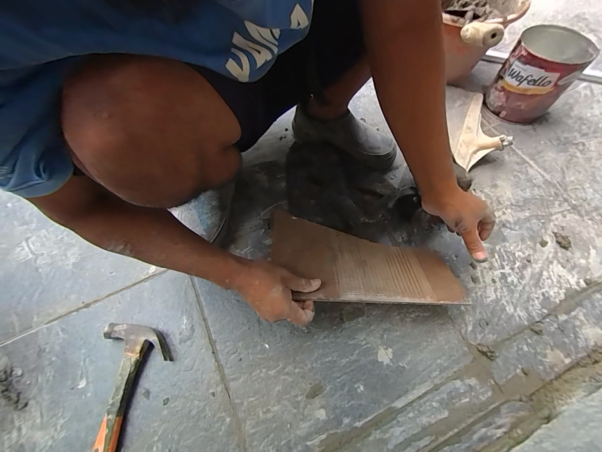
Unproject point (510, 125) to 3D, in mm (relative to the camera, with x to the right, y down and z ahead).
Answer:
(539, -257, 709)

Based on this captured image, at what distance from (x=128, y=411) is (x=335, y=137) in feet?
2.134

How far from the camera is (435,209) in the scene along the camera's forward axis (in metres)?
0.439

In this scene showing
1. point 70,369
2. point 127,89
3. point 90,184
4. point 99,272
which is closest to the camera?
point 127,89

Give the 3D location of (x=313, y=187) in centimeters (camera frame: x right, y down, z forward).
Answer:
(2.8, -8.7, 61.9)

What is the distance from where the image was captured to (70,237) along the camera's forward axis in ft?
1.938

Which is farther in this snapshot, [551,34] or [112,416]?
[551,34]

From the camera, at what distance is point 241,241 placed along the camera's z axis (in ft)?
1.896

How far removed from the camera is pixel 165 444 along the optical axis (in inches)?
17.01

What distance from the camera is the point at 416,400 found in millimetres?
445

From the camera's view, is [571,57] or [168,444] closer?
[168,444]

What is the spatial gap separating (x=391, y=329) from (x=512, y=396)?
8.12 inches

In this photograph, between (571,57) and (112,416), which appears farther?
(571,57)

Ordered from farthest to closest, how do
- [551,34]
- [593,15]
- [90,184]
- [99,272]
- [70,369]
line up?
1. [593,15]
2. [551,34]
3. [99,272]
4. [70,369]
5. [90,184]

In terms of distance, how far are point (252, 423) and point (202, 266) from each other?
0.273 m

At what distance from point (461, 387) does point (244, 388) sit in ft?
1.169

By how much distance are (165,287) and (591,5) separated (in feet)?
5.397

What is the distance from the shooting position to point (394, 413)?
0.439 meters

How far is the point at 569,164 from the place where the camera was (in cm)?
65.1

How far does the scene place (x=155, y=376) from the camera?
1.552 ft

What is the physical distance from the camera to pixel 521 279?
0.527 metres

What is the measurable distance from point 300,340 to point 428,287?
0.237m

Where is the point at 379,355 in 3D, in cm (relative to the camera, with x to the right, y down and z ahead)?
(13.6, 22.4, 47.6)
